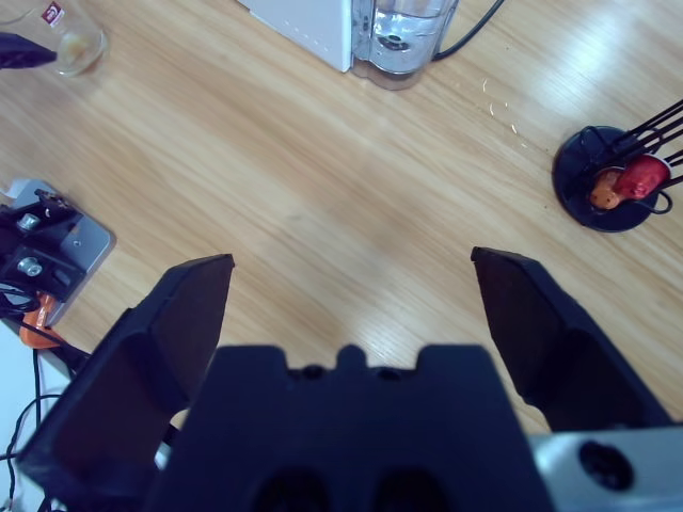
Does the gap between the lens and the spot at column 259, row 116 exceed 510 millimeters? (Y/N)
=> N
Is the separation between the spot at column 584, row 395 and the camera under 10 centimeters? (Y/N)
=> Y
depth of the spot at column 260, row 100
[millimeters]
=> 326
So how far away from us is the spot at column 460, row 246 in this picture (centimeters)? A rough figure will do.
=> 32
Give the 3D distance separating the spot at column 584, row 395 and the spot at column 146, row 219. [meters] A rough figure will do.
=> 0.36
